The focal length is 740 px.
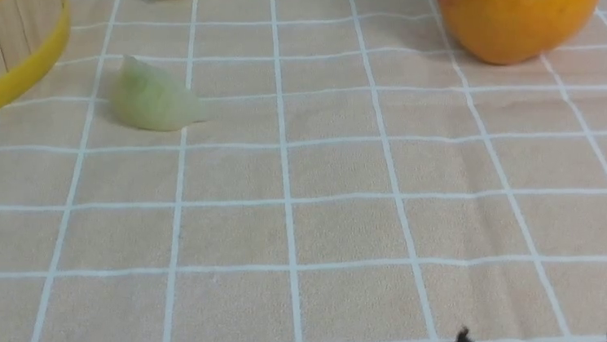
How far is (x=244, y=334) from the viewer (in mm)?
267

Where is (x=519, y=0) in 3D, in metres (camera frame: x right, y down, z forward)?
(0.105, -0.083, 0.380)

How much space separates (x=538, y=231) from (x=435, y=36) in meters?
0.16

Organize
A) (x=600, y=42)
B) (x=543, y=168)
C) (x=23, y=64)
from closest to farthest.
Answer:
(x=543, y=168) → (x=23, y=64) → (x=600, y=42)

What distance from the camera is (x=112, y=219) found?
313 millimetres

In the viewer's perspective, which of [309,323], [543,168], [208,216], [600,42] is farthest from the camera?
[600,42]

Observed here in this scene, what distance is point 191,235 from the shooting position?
0.31 metres

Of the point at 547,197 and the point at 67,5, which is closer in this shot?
the point at 547,197

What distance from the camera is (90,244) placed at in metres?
0.30

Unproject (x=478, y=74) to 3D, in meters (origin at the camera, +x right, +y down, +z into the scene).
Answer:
(0.092, -0.051, 0.405)

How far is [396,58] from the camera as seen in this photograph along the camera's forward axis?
417 mm

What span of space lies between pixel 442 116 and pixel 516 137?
0.04m

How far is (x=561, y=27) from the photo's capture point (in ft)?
1.28

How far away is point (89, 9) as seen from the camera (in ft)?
1.50

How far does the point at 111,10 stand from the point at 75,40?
38mm

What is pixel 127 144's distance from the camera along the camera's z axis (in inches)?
13.91

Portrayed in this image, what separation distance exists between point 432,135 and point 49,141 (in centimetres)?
18.5

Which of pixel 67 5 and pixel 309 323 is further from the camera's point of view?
pixel 67 5

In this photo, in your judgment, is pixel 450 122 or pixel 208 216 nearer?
pixel 208 216

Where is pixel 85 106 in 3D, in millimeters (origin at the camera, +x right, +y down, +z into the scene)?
(-112, -33, 375)

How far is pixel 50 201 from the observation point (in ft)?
1.06

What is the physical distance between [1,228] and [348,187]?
0.499 ft

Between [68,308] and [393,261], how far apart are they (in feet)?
0.42
